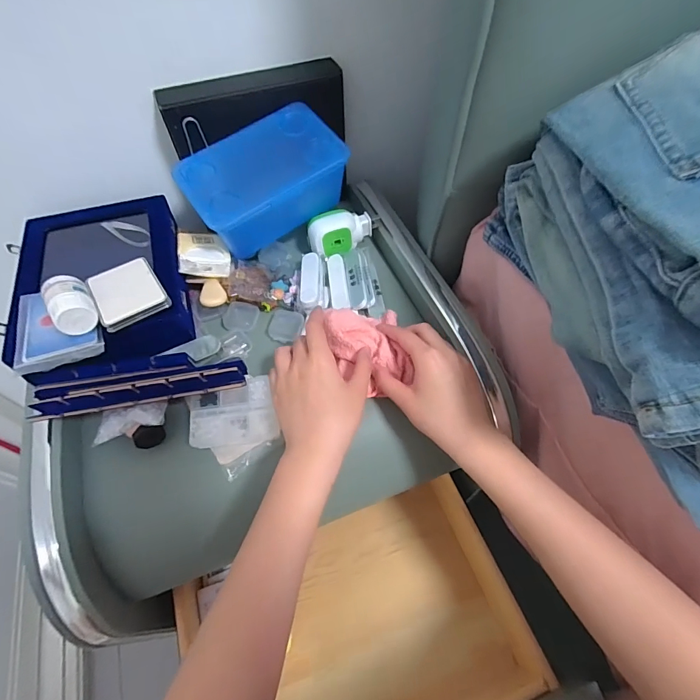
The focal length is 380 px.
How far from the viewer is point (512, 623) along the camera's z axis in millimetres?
400

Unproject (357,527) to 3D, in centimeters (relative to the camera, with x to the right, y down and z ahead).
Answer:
(1.0, 23.1, 49.7)

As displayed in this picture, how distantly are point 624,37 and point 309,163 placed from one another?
0.333 metres

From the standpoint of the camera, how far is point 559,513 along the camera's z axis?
282 mm

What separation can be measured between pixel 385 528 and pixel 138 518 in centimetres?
29.1

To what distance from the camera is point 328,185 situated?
16.52 inches

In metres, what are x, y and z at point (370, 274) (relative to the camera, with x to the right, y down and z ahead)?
(0.025, -0.091, 0.462)

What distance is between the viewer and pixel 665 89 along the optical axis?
9.62 inches

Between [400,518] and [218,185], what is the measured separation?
0.452 meters

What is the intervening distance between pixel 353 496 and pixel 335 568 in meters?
0.088

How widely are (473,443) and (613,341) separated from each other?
13.1 centimetres

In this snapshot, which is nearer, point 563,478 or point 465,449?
point 465,449

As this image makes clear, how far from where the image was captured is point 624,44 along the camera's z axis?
37.6 cm

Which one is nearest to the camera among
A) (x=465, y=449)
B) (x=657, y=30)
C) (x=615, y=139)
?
(x=615, y=139)

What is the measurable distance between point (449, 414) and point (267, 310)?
237 millimetres

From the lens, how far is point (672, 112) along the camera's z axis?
0.231 meters

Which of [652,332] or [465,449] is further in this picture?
[465,449]

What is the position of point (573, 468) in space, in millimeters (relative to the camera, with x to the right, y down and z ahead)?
(215, 114, 368)

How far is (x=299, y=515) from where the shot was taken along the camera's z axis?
0.896ft

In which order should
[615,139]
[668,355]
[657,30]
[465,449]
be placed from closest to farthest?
[668,355] < [615,139] < [465,449] < [657,30]

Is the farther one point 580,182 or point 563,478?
point 563,478

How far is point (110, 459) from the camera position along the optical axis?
14.19 inches

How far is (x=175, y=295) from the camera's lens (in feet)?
1.222
